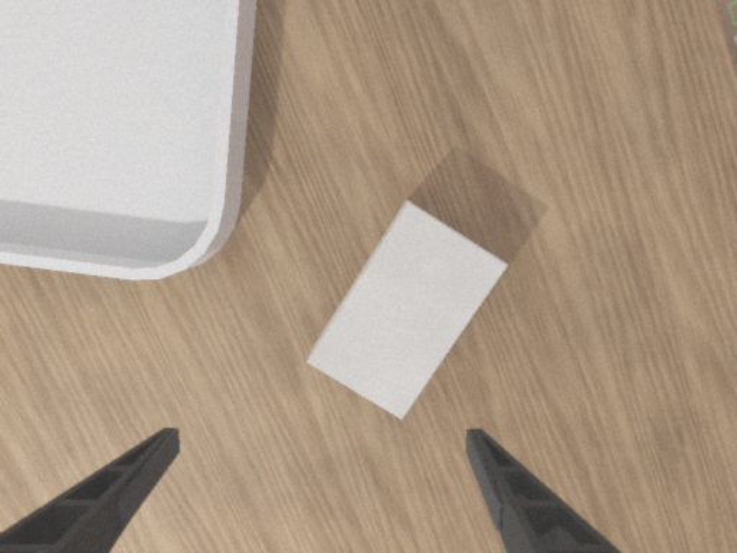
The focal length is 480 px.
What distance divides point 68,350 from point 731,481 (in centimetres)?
41.9

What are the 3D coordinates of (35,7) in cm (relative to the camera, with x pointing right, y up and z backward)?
(-18.1, 14.6, -26.3)

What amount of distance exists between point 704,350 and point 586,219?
0.108 m

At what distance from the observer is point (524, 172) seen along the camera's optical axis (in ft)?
0.895

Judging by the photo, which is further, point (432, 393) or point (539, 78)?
point (432, 393)

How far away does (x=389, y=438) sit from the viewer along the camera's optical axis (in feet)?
0.990

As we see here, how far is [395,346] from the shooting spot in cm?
25.7

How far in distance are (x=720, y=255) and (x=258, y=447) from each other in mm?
298

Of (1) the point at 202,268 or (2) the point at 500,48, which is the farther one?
(1) the point at 202,268

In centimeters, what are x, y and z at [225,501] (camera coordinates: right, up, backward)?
(-9.2, -14.5, -31.2)

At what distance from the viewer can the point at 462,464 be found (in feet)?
0.995

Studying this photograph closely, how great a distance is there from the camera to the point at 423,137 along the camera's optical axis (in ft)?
0.890

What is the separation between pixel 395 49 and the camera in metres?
0.264

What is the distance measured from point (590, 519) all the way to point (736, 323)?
14.9 cm

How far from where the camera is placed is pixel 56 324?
296 mm

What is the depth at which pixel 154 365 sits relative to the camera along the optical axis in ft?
0.978

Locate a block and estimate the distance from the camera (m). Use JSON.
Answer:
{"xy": [405, 310], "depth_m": 0.254}
